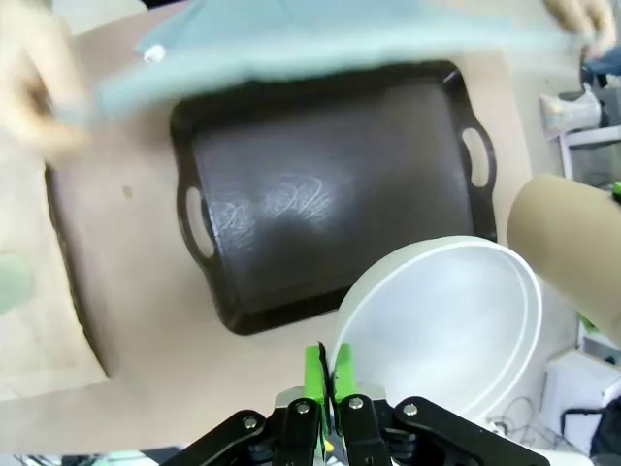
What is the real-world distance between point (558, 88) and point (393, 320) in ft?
6.335

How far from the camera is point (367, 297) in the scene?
13.5 centimetres

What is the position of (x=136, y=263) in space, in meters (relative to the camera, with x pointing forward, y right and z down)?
(0.393, -0.204, 0.028)

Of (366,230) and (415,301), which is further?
(366,230)

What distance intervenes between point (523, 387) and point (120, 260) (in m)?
2.121

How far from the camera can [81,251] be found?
0.370m

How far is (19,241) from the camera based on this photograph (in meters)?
0.331

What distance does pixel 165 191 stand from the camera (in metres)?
0.395

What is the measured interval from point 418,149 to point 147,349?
446 millimetres

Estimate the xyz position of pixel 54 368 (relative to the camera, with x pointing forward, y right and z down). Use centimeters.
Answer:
(36.6, -33.5, 17.1)

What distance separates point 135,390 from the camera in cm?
40.5

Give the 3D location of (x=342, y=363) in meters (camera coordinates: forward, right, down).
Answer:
(0.129, 0.014, 0.047)

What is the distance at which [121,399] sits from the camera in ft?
1.313

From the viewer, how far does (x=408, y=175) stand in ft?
1.492

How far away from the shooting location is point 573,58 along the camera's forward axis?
140.3 centimetres

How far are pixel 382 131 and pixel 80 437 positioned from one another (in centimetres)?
61.3

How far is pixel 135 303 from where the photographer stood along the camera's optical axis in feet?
1.303

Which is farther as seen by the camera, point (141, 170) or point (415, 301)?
point (141, 170)

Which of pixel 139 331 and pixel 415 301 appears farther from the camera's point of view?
pixel 139 331

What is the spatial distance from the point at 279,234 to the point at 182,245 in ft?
0.391

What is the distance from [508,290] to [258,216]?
31.0 centimetres
